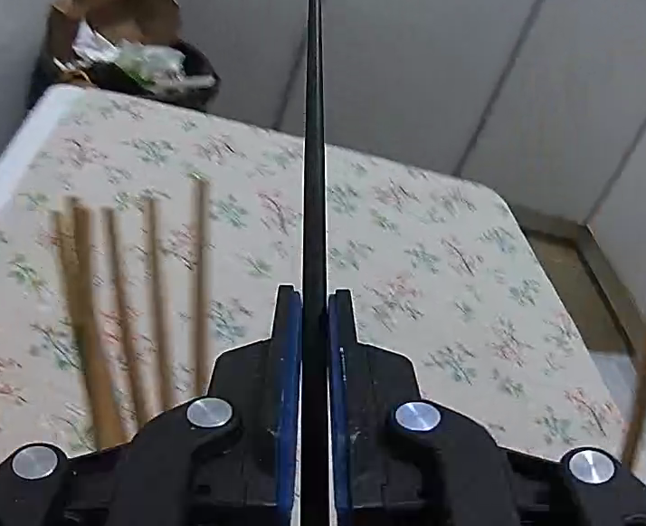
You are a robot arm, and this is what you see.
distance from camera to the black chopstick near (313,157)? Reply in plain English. The camera is separated from the black chopstick near (313,157) by 159 mm.
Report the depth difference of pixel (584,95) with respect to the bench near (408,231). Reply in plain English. Taking the bench near (408,231) as the reference, pixel (584,95) is farther away by 473 mm.
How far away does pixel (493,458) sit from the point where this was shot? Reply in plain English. Pixel (493,458) appears at a camera distance of 74 mm.
